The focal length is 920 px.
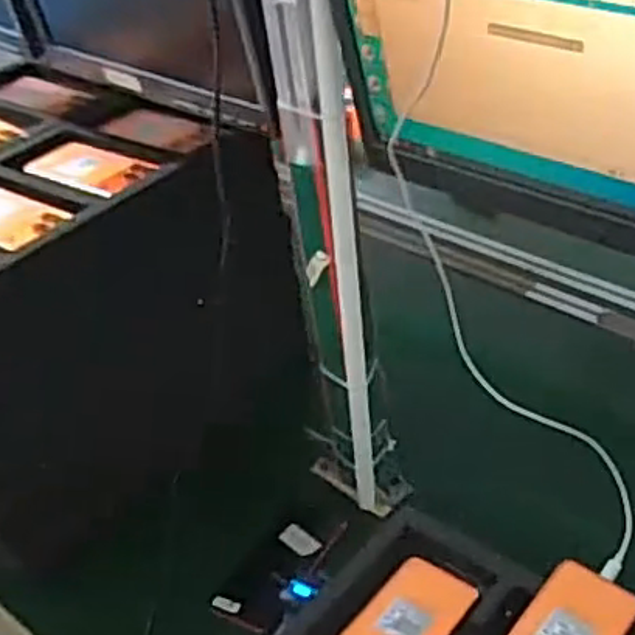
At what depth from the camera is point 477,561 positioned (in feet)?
2.491

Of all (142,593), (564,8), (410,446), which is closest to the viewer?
(564,8)

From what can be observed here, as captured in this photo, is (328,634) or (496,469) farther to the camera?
(496,469)

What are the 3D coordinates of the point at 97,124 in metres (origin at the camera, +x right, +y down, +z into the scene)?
(-0.260, -0.230, 1.180)

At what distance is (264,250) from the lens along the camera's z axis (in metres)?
1.010

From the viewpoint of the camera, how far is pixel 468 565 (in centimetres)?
76.2

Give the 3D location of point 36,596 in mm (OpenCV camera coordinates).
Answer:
(-275, 280, 947)

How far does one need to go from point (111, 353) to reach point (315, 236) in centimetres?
23.3

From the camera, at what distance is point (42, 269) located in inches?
35.63

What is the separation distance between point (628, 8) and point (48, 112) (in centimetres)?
83.3

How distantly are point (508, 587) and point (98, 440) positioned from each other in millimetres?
433

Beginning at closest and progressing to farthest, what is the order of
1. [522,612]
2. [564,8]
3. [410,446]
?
[564,8] < [522,612] < [410,446]

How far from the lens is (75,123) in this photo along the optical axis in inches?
46.24

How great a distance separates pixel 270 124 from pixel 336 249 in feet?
0.413

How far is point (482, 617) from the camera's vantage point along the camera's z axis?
0.726 meters

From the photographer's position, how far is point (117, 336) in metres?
0.927

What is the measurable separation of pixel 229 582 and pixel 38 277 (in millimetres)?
377

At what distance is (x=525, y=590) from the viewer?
72.5 centimetres

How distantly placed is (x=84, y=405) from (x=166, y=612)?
21.9 centimetres

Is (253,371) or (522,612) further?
(253,371)

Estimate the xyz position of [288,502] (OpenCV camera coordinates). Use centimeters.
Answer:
(-3.2, 22.2, 109.7)

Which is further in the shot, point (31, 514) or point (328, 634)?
point (31, 514)

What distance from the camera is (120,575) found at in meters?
0.931
